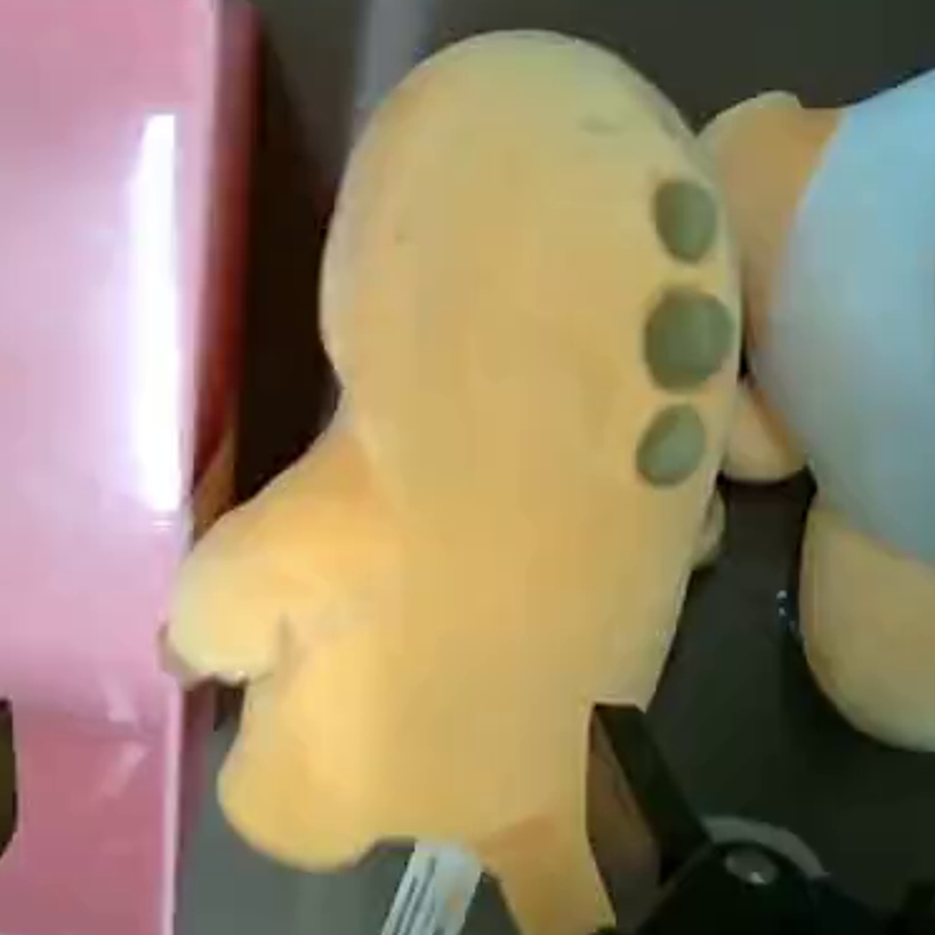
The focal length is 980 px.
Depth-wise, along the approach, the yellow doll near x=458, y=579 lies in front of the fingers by 8.4 cm.
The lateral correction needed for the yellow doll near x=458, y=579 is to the right.
